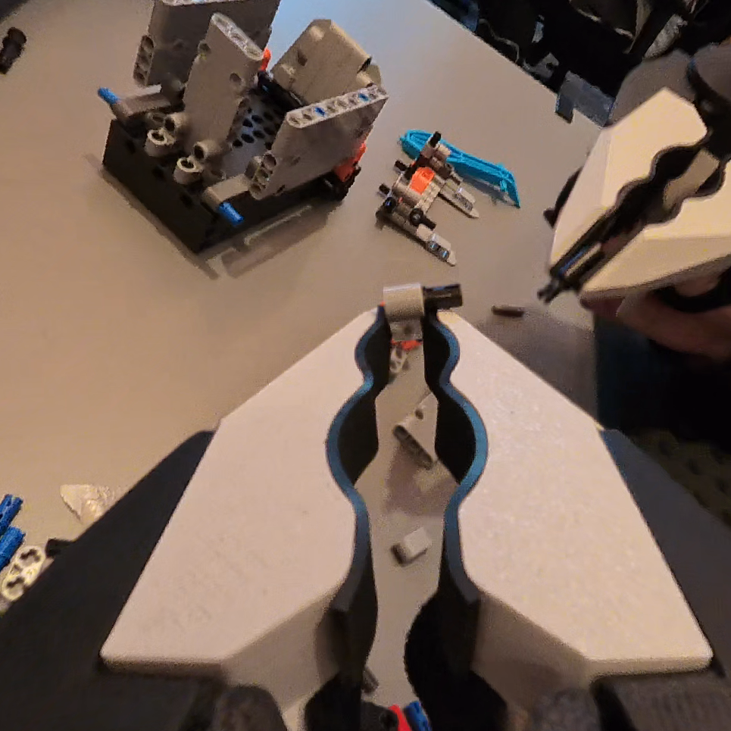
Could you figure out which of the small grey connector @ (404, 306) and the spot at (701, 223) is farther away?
The spot at (701, 223) is more distant.
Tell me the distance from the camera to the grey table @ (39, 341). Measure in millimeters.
I'd say 218 millimetres.
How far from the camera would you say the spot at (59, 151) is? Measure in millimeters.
I'd estimate 268 millimetres.
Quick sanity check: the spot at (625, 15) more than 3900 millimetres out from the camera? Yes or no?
no
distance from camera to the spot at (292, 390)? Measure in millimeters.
Close to 105 millimetres.
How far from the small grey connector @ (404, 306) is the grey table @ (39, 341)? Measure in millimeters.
I'd say 148 millimetres.
